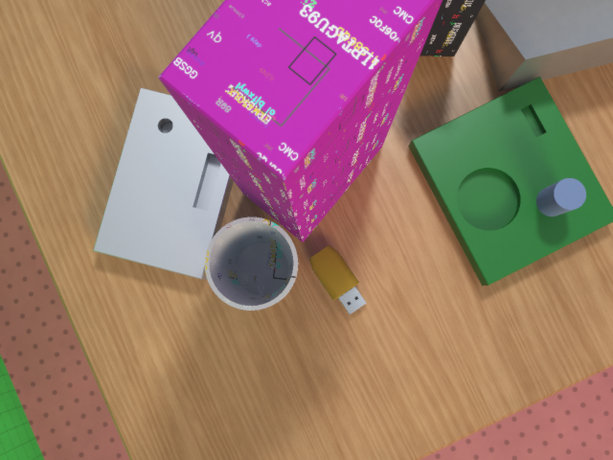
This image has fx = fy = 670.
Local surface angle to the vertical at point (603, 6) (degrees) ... 54
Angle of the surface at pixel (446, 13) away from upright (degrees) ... 0
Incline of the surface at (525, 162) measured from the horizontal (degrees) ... 0
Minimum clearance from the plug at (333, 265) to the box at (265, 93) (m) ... 0.01
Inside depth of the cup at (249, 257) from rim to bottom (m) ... 0.06
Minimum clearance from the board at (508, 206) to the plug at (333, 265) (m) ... 0.06
